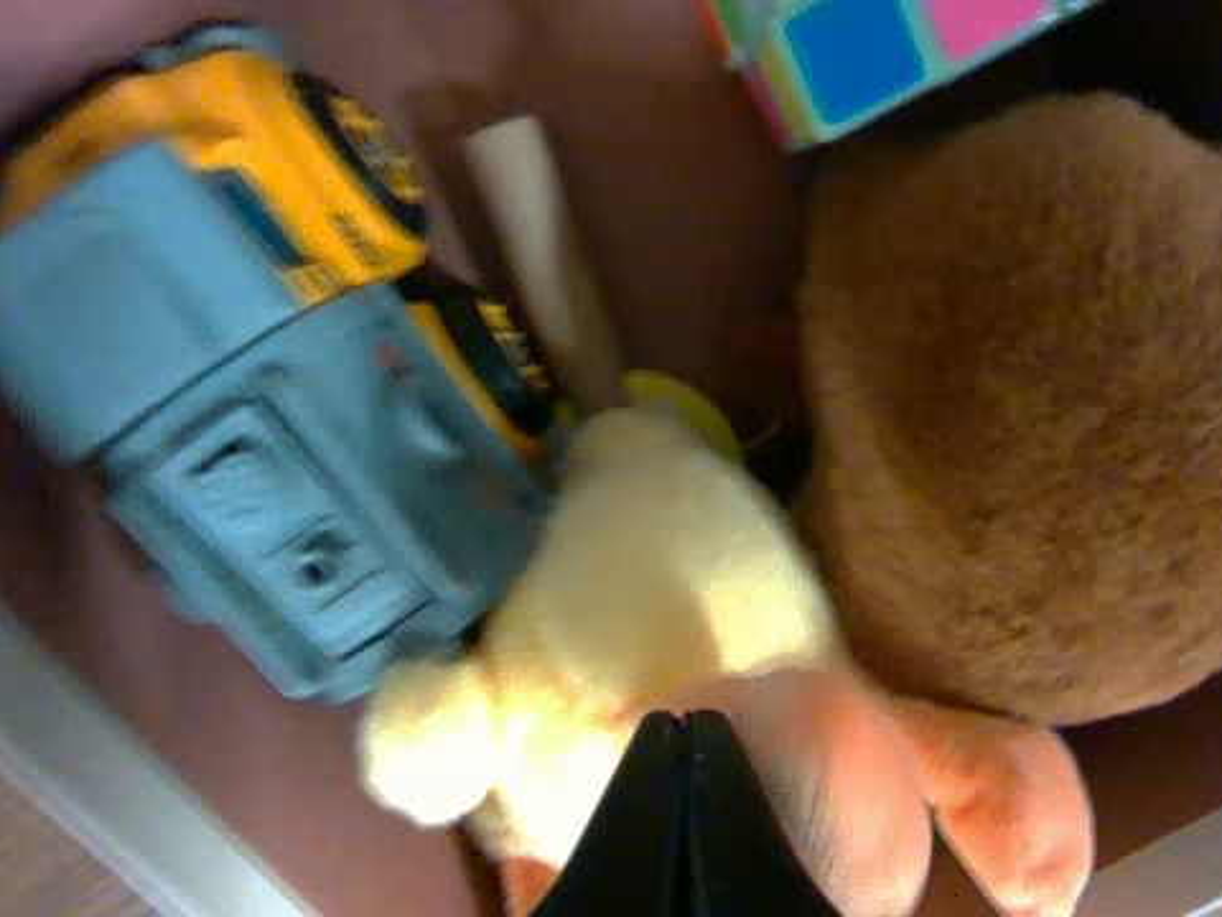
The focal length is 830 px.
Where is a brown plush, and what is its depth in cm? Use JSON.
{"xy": [1101, 296], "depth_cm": 10.3}
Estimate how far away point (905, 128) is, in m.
0.127
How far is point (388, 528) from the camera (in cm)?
11.6
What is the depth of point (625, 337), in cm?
17.6
